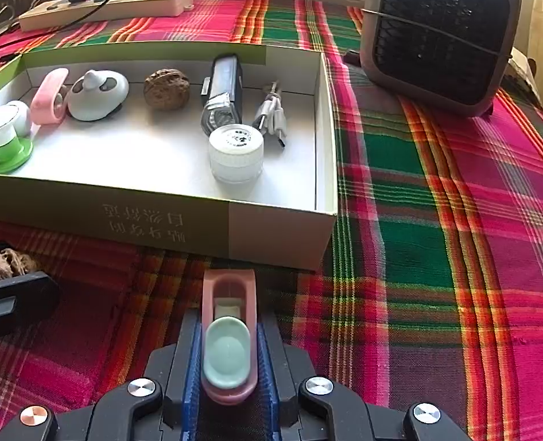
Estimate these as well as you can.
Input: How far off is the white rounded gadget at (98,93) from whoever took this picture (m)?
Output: ~0.199 m
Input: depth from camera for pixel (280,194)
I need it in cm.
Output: ~17.3 cm
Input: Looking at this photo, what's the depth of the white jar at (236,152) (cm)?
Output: ~16.3 cm
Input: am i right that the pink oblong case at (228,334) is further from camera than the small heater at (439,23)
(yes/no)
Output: no
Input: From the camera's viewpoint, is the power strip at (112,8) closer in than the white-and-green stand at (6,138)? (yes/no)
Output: no
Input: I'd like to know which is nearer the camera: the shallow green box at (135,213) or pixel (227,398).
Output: pixel (227,398)
